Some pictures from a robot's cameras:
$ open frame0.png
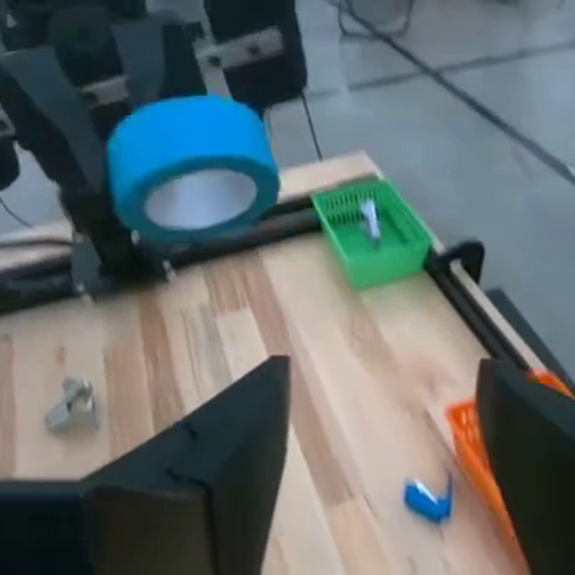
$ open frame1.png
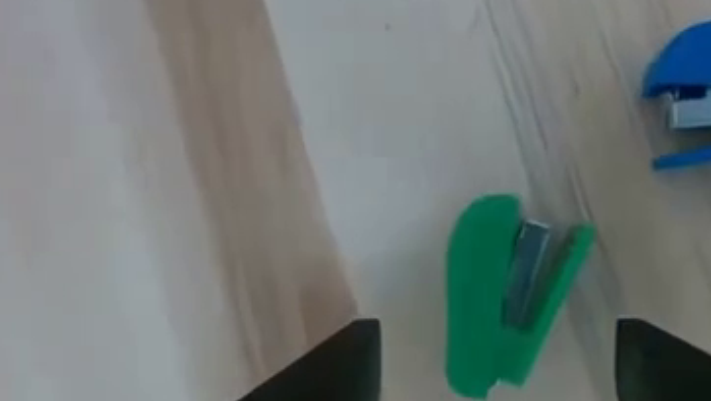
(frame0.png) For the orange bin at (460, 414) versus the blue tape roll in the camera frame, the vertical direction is down.
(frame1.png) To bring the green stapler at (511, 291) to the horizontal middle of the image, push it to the left.
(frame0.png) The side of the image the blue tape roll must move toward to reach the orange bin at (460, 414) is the right.
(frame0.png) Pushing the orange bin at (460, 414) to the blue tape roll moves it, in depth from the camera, closer
